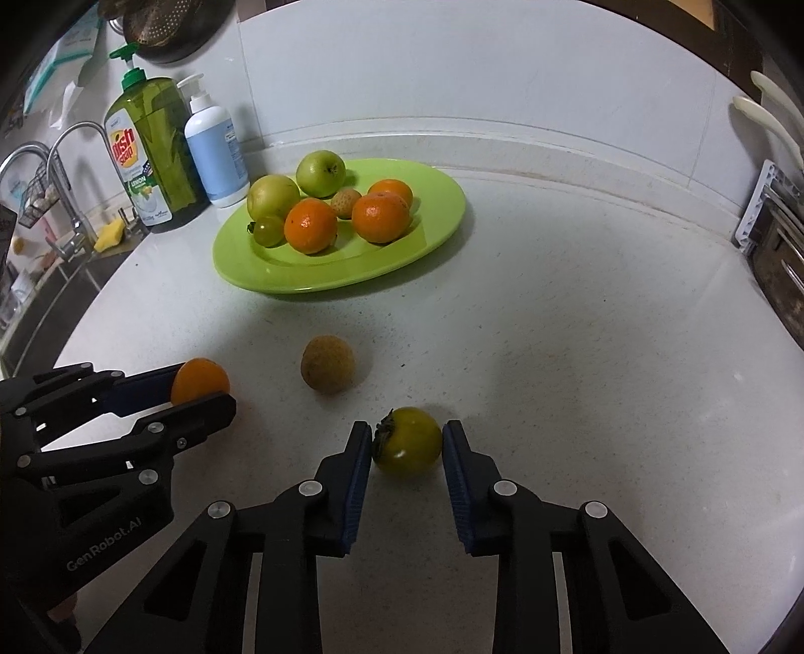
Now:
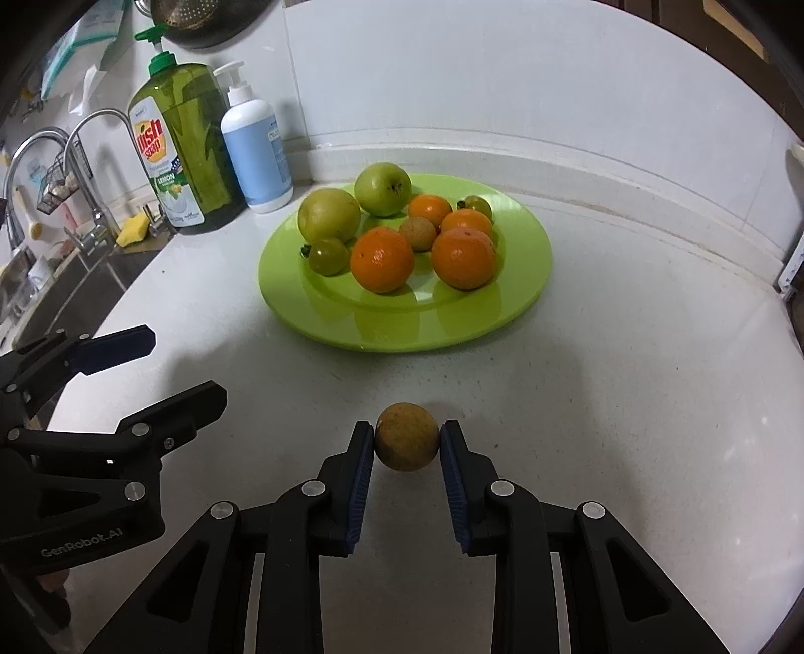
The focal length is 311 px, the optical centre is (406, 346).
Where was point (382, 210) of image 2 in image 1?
[320, 191]
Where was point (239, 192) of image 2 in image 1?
[202, 190]
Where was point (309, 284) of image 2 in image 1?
[254, 254]
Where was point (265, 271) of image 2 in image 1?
[218, 250]
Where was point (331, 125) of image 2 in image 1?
[282, 124]
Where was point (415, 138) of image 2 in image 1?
[355, 129]
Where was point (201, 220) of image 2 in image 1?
[170, 217]
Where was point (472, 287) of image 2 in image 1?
[387, 241]
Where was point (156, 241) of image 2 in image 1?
[130, 242]
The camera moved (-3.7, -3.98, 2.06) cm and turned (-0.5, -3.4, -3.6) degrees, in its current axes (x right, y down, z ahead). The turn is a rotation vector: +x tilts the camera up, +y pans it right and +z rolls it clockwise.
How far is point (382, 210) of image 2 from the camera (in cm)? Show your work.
In image 1: (320, 191)
Lens distortion: too large to triangulate
Depth by eye ≈ 24.5 cm
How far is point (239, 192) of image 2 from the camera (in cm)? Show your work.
In image 1: (202, 190)
Lens distortion: too large to triangulate
Depth by eye ≈ 30.4 cm
